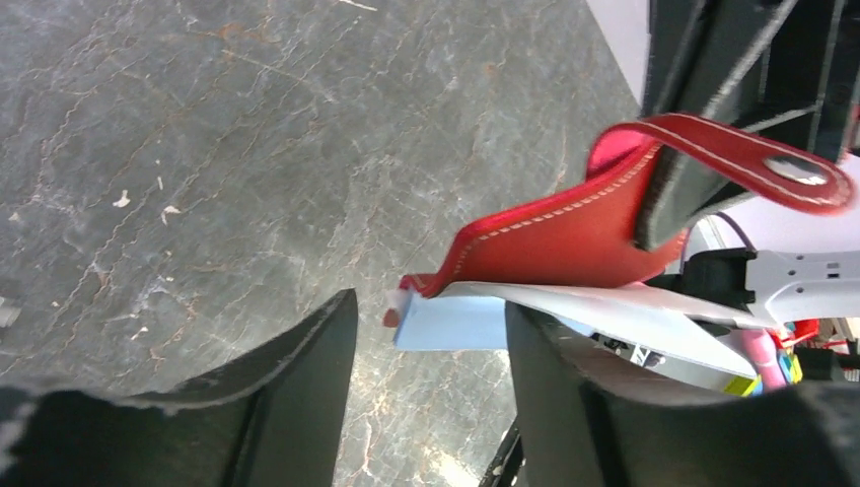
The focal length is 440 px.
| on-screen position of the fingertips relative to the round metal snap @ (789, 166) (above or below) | below |
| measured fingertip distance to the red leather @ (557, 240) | 5 cm |
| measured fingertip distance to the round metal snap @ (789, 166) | 10 cm |
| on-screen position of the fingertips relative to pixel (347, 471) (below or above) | above |
